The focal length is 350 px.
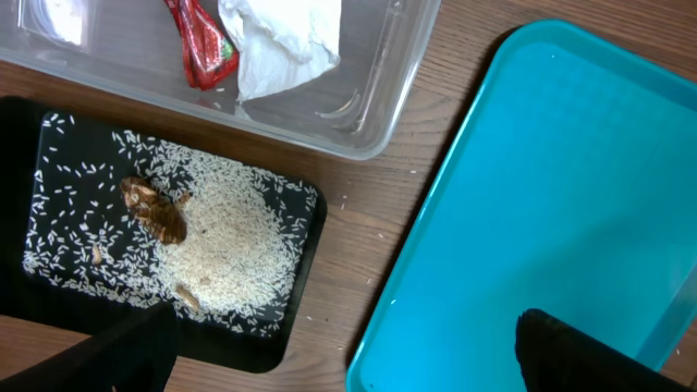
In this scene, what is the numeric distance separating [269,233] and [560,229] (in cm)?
28.0

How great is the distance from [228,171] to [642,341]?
0.458 m

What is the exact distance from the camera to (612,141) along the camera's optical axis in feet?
1.068

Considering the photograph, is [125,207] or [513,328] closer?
[125,207]

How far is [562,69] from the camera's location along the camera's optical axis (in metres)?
0.310

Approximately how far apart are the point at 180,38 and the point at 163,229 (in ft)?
0.531

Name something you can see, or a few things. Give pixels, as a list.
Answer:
- clear tub (381,98)

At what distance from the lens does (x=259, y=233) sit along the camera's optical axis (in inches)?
13.01

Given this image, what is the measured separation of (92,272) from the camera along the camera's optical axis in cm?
33.6

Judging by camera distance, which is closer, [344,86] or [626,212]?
[344,86]

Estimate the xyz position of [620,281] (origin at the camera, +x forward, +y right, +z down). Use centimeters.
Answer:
(35.6, 27.5, 8.6)

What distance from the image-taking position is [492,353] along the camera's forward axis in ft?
1.211

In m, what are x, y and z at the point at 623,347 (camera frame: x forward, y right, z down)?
(0.373, 0.292, 0.161)

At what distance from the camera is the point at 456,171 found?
0.327 meters

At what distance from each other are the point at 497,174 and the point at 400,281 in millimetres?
137

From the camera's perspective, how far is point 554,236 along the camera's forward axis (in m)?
0.343

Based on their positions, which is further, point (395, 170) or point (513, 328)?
point (513, 328)

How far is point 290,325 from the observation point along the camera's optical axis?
1.134ft
